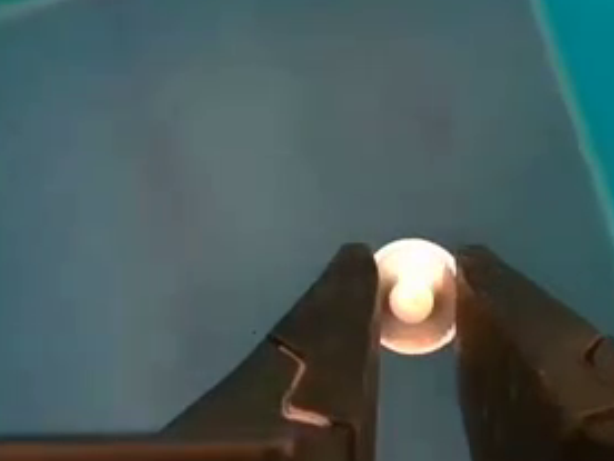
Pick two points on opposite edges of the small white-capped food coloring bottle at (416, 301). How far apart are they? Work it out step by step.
Real span: about 1.7 cm
Edges: (416, 239), (416, 355)
Span in the image = 355 - 239 = 116 px
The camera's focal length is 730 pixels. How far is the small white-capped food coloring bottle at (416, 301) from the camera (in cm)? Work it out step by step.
Depth = focal length * real span / span in the image = 730 * 1.7 / 116 = 10.7 cm
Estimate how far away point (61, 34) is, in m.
0.19
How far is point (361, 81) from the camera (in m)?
0.18
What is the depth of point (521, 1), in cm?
17.3
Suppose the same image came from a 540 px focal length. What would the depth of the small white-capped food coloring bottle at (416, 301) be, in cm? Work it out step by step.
Depth = focal length * real span / span in the image = 540 * 1.7 / 116 = 7.9 cm
